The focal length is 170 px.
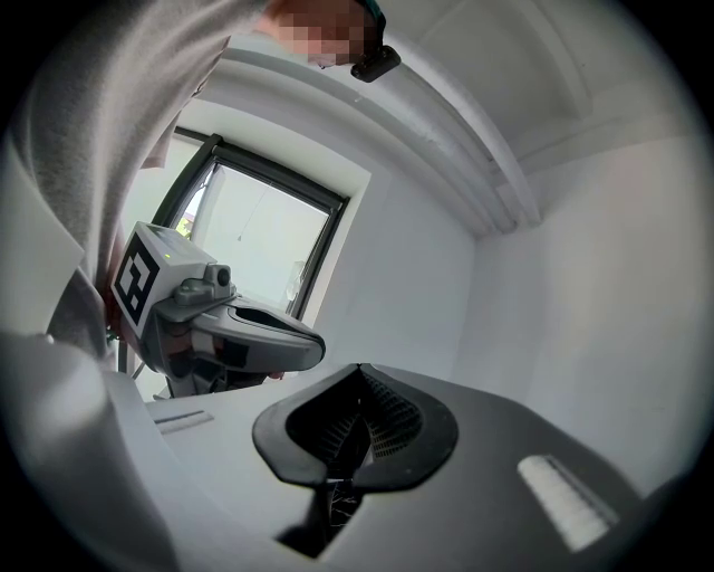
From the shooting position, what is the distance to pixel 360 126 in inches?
25.54

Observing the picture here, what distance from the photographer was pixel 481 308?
3.038 ft

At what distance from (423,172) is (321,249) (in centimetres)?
70.5

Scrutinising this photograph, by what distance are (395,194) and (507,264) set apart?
80.5 centimetres

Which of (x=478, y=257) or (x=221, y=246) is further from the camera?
(x=478, y=257)

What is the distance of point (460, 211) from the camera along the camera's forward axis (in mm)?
955

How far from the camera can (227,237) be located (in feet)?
2.75

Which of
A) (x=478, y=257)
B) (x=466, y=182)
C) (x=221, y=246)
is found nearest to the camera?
(x=466, y=182)

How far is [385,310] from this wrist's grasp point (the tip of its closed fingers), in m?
0.65

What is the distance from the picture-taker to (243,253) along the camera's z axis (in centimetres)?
89.9

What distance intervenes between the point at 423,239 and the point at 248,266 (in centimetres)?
103.4

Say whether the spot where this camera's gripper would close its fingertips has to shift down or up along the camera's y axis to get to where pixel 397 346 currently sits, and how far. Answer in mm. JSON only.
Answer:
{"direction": "down", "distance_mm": 246}

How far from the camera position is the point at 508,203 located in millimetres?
746

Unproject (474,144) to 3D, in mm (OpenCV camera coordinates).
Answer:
(530, -634, 543)

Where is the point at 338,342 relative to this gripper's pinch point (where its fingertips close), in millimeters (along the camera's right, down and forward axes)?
(-69, 175, 536)

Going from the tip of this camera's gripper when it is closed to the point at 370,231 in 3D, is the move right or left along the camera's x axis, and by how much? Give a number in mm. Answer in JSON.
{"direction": "right", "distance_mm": 63}

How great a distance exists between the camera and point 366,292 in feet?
2.30

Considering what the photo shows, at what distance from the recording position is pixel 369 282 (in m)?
0.71

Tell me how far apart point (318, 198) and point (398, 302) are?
0.68 meters

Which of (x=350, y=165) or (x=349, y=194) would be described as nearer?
(x=350, y=165)

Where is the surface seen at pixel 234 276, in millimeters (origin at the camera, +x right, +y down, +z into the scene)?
(-762, -49, 914)

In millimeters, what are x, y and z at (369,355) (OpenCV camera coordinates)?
(52, 311, 703)

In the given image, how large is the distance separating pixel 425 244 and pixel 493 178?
527 millimetres

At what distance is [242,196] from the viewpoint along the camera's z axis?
31.52 inches

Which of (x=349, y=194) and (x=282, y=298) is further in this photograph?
(x=282, y=298)

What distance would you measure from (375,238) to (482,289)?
0.81 metres

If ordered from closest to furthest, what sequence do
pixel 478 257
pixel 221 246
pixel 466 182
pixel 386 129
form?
1. pixel 386 129
2. pixel 466 182
3. pixel 221 246
4. pixel 478 257
